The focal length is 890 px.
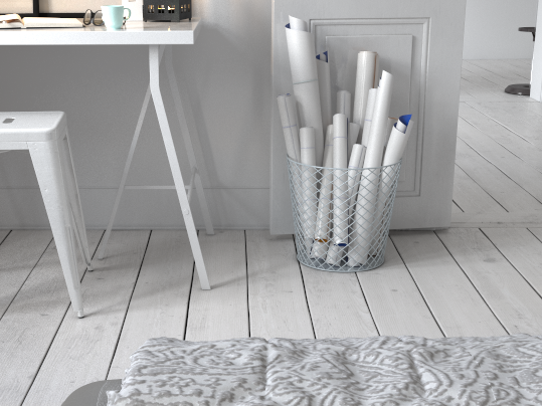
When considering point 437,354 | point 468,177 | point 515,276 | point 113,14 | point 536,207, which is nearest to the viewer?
point 437,354

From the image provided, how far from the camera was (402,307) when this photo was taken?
260 centimetres

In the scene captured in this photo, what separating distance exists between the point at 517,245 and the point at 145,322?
1.41 m

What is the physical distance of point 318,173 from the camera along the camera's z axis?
2959 mm

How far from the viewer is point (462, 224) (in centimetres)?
340

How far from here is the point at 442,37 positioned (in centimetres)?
310

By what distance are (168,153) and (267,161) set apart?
0.73 metres

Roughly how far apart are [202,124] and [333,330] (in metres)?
1.09

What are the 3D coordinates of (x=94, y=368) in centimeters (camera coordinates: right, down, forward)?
(-44, 41, 217)

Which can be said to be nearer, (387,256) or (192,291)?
(192,291)

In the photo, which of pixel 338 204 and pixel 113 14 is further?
pixel 338 204

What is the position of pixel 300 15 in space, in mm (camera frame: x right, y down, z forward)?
(96, -623, 2985)

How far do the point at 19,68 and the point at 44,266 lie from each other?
0.75 metres

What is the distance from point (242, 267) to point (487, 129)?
112 inches

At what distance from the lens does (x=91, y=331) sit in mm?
2383

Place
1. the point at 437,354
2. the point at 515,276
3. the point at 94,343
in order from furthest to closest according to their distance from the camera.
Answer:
the point at 515,276 > the point at 94,343 > the point at 437,354

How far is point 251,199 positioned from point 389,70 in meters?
0.68

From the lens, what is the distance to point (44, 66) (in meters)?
3.14

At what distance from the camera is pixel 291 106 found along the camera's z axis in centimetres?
289

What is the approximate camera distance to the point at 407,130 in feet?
9.28

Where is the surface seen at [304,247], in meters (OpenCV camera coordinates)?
(0.11, 0.16, 3.11)

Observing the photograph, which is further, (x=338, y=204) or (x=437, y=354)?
(x=338, y=204)

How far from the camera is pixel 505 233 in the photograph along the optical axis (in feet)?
10.8
